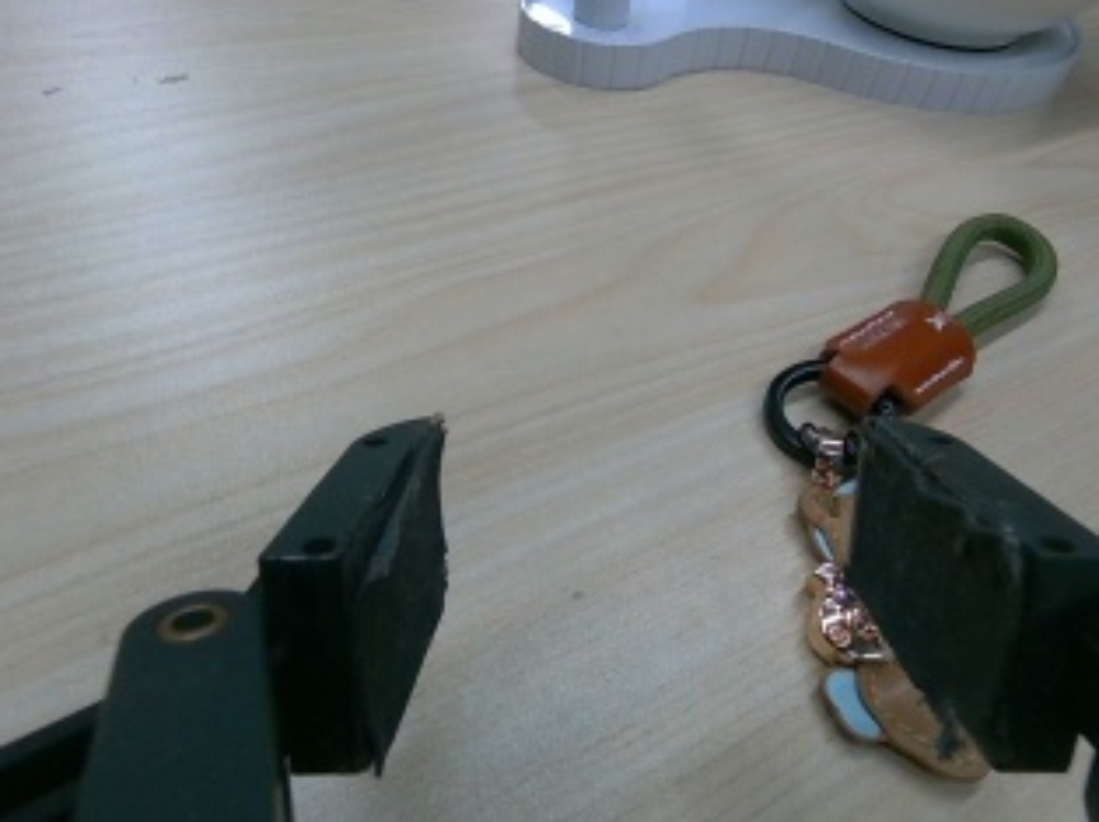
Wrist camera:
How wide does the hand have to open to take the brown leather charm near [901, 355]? 2.3 centimeters
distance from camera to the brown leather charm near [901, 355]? 16.8 centimeters
